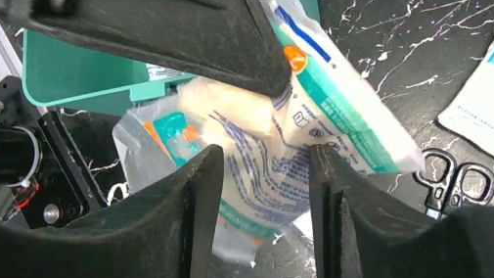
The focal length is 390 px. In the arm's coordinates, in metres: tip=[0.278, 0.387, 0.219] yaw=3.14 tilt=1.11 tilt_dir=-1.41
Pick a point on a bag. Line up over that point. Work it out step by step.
Bag: at (294, 128)
Going straight down, the gripper lands at: (265, 150)
Gap right in the image ≈ 0.014 m
Gap up in the image ≈ 0.007 m
Image right, in the arm's axes = (cos(yaw), sin(yaw)) = (cos(3.14), sin(3.14)) = (-1.000, 0.002)
Image up, in the arm's axes = (-sin(yaw), cos(yaw)) = (-0.002, -1.000)
Move = gap right × image right + gap up × image up = 0.014 × (-1.000, 0.002) + 0.007 × (-0.002, -1.000) = (-0.014, -0.007) m
Goal = tip + move = (0.278, 0.387) + (-0.014, -0.007) = (0.264, 0.380) m
Distance to move = √((-0.014)² + (-0.007)²) = 0.016 m
Lined up to begin with (within 0.02 m)? 0.016 < 0.02, so yes
